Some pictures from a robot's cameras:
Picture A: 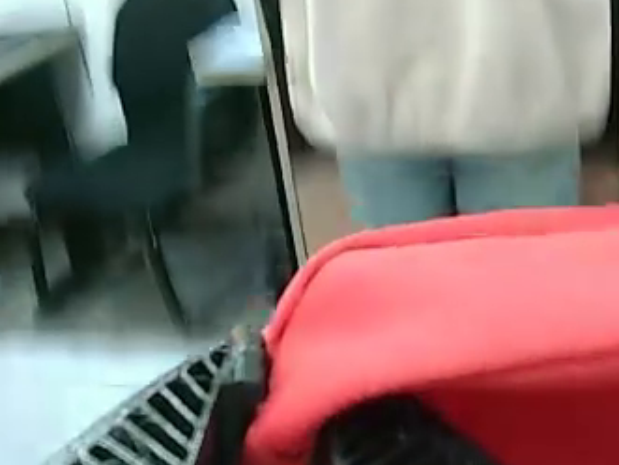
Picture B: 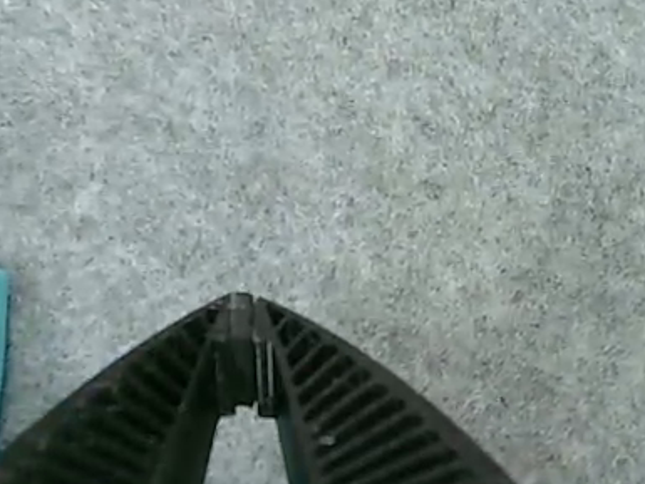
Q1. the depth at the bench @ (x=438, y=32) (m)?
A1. About 0.19 m.

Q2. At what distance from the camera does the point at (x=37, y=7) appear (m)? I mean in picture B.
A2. About 0.17 m.

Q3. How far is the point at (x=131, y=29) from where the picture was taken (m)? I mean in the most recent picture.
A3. About 0.17 m.

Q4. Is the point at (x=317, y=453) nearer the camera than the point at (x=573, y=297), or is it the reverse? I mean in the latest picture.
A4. The point at (x=317, y=453).

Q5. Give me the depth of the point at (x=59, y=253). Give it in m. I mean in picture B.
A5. About 0.16 m.

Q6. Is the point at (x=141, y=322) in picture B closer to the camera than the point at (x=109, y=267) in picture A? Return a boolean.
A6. True

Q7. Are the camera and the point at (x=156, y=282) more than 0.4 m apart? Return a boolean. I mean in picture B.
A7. False

